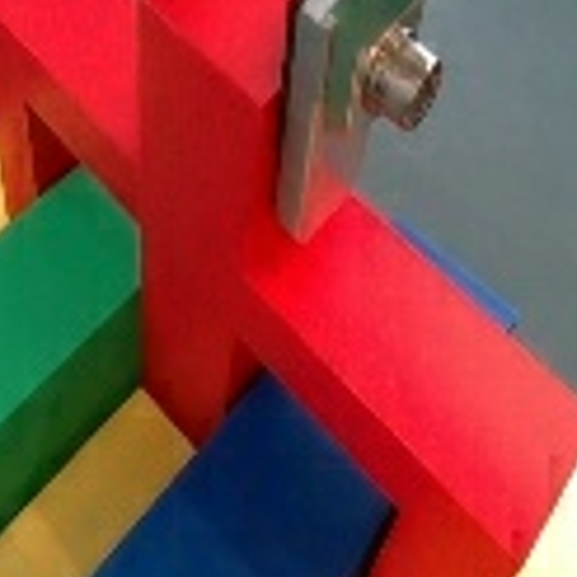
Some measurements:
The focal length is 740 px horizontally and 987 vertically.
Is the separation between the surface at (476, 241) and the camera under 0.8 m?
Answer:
yes
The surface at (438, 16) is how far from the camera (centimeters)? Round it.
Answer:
40
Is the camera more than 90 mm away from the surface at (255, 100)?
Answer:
yes
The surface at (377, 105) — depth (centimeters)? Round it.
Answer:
12
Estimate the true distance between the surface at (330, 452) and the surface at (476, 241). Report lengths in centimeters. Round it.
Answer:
17
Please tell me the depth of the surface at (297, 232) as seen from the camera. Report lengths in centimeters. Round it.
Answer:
13
